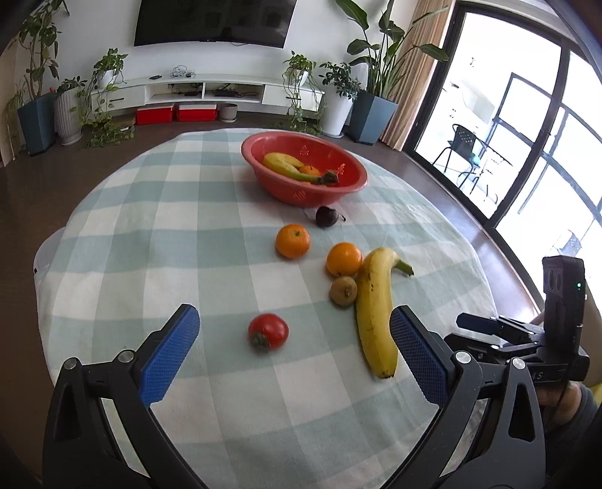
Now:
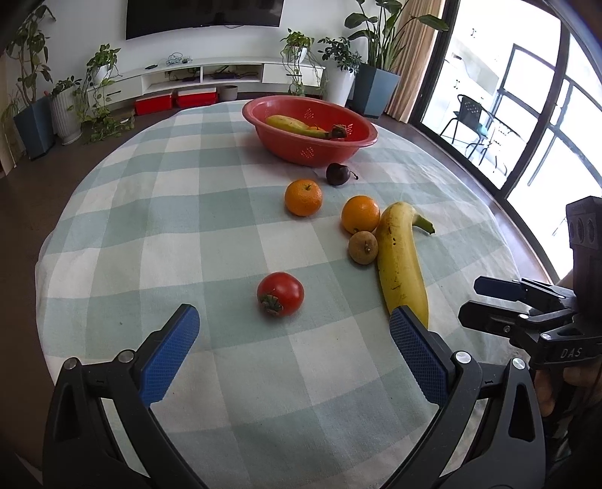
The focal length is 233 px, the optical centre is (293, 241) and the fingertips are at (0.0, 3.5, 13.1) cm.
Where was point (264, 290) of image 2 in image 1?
[254, 329]
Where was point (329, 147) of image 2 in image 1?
[320, 193]
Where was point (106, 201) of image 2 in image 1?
[108, 227]
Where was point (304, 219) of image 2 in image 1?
[293, 262]
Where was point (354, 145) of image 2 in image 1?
[344, 191]
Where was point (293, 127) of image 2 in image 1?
[288, 171]
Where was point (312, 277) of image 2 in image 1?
[296, 316]
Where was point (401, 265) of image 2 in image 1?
[376, 310]
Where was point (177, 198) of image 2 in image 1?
[177, 233]
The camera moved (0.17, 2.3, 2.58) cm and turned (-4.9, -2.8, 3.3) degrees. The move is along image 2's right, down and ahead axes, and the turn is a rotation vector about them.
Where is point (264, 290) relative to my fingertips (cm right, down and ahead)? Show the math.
Same point in image 1: (254, 329)
Lens distortion: too large to triangulate
Depth by eye ~ 15.9 cm
Right of the camera ~ -2.0 cm
Down from the camera ~ 3.5 cm
Offset = (right, down, depth) - fingertips = (-2.0, 3.5, 15.9) - (0.0, 3.5, 13.1) = (-2.0, 0.0, 2.8) cm
Would closing now pinch that exact spot? no
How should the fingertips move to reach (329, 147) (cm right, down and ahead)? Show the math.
Same point in image 1: (320, 193)
Lens distortion: too large to triangulate
Depth by eye ~ 26.6 cm
Right of the camera ~ 4.4 cm
Down from the camera ~ -11.4 cm
Offset = (right, down, depth) - fingertips = (4.4, -11.4, 26.6) - (0.0, 3.5, 13.1) = (4.4, -14.9, 13.5) cm
Would closing now pinch that exact spot? no
